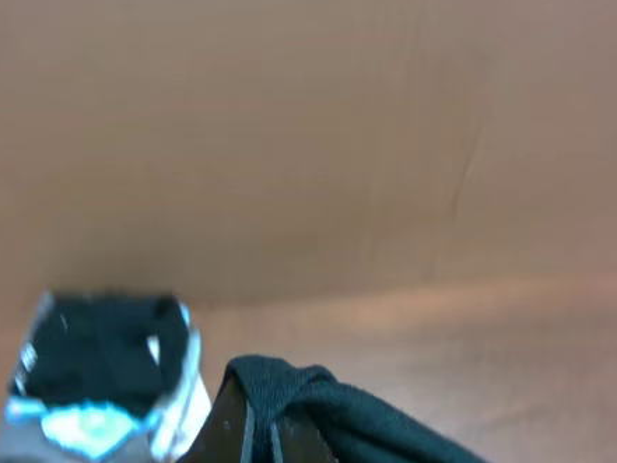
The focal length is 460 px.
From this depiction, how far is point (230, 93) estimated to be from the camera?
52.2cm

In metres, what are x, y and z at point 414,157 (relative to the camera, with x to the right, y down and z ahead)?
(0.146, -0.103, 0.651)

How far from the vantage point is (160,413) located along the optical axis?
0.592 m

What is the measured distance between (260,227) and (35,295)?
1.299 feet

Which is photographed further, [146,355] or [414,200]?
[414,200]

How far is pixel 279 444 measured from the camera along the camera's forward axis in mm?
65

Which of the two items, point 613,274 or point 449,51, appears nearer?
point 449,51

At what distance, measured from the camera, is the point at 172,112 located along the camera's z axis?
20.62 inches

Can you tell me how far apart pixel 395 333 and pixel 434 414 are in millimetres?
149

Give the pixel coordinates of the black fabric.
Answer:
(375, 423)

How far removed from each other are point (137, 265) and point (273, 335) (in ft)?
0.847

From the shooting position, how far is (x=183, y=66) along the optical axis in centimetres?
48.6

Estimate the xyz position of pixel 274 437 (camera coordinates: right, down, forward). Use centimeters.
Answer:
(-0.5, 3.1, 6.7)

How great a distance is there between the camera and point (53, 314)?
1.994ft

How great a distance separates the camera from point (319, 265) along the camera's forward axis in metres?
0.782

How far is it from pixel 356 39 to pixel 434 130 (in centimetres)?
17.9

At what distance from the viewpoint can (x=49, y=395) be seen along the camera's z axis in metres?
0.544
